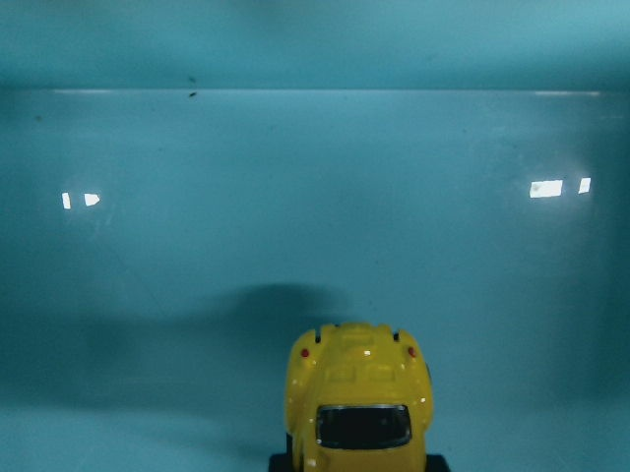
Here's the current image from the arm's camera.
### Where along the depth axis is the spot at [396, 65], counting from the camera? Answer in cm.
13.6 cm.

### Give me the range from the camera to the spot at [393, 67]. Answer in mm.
138 mm.

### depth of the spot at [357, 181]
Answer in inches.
6.9 in.

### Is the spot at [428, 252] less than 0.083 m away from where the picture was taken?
No.

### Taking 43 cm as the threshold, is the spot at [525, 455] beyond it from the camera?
No.

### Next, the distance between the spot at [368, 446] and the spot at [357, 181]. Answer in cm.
9.6 cm.

